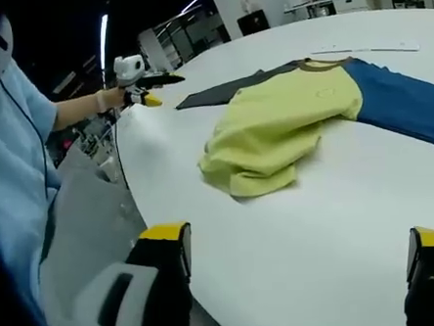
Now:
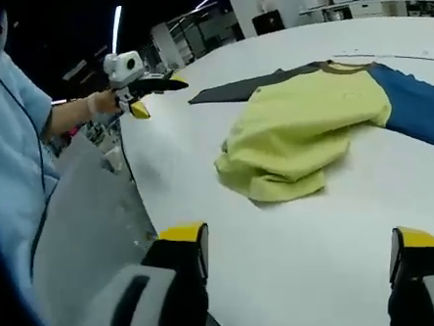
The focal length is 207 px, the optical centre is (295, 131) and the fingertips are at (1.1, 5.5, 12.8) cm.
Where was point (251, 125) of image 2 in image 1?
[229, 126]
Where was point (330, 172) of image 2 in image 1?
[301, 166]
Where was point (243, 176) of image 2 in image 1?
[224, 174]
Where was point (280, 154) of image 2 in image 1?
[254, 151]
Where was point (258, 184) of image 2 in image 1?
[235, 181]
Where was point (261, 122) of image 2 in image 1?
[238, 123]
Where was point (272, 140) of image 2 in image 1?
[246, 139]
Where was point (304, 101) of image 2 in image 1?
[280, 100]
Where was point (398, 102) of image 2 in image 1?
[370, 95]
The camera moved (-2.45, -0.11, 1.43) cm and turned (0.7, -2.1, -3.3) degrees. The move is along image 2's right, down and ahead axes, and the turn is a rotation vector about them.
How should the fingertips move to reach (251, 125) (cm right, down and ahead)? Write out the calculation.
In image 1: (229, 126)
Lens distortion: too large to triangulate
Depth: about 26.5 cm
Right of the camera = (x - centre x) * depth / focal length = (251 - 295) * 26.5 / 207 = -5.6 cm
Down from the camera = (y - centre y) * depth / focal length = (125 - 131) * 26.5 / 207 = -0.8 cm
Offset = (right, down, depth) - fingertips = (-5.6, -0.8, 26.5) - (1.1, 5.5, 12.8) = (-6.7, -6.3, 13.7) cm
Between the fingers? no
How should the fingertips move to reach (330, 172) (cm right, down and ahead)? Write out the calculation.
In image 1: (301, 166)
Lens distortion: small
Without the rotation = (301, 166) rotated by (-0.7, 2.1, 3.3) degrees = (307, 169)
Shift in x = 307 - 330 = -23 px
Pixels from centre = 307 - 295 = 12 px
Depth = (focal length * move right - pixels from centre * move ahead) / shift = (207 * (-2.45) - 12 * 1.43) / (-23) = (-507.15 - 17.16) / (-23) = -524.31 / (-23) = 22.8 cm
Right of the camera: about 3.9 cm
Down from the camera: about 4.7 cm
Offset = (right, down, depth) - fingertips = (3.9, 4.7, 22.8) - (1.1, 5.5, 12.8) = (2.8, -0.8, 10.0) cm
Between the fingers? no
